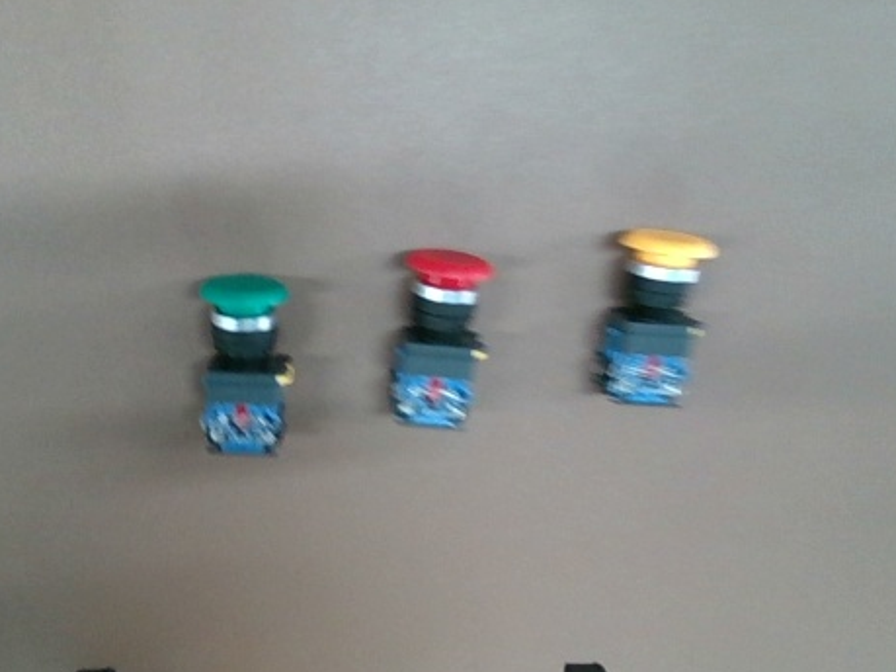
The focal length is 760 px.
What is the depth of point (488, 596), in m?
0.41
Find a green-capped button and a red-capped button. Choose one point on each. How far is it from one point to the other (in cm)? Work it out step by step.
Green-capped button: pixel (237, 294), depth ≈ 32.5 cm
Red-capped button: pixel (440, 268), depth ≈ 32.4 cm
Offset in the image plane ≈ 8.8 cm
Depth offset = 32.5 − 32.4 = 0.1 cm
Distance = √(offset in the image plane² + depth offset²) = √(8.8² + 0.1²) = 8.8 cm
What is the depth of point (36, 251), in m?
0.34
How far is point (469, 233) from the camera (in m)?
0.35
